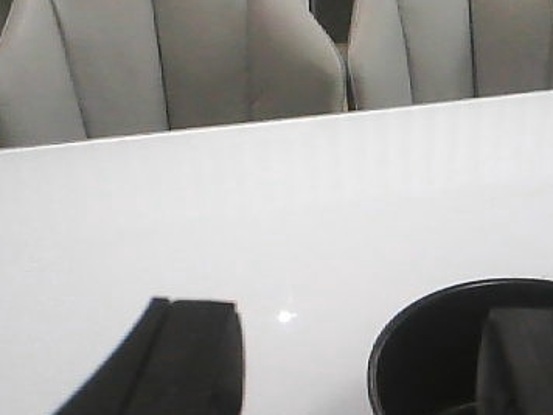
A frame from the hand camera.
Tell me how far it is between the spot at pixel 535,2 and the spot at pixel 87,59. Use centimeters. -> 69.6
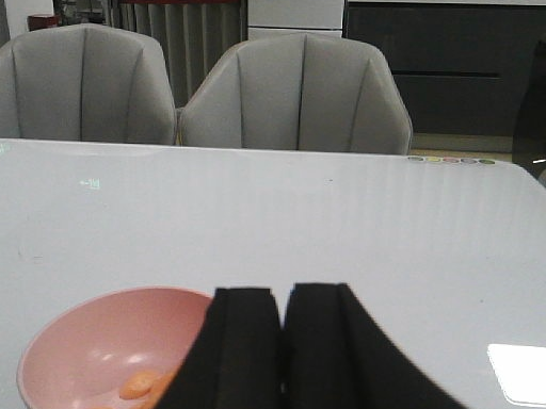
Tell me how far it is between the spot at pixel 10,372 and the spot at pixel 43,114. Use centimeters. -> 91.3
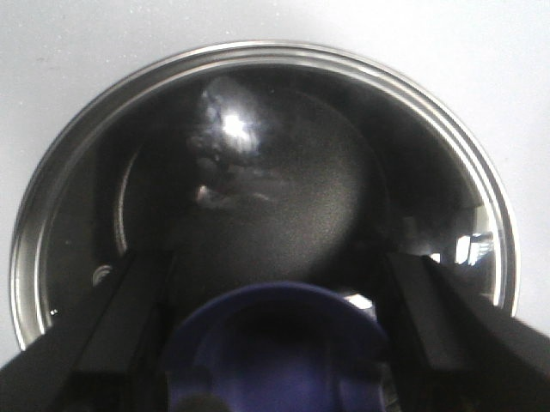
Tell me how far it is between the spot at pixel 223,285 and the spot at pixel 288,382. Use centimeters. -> 10.8
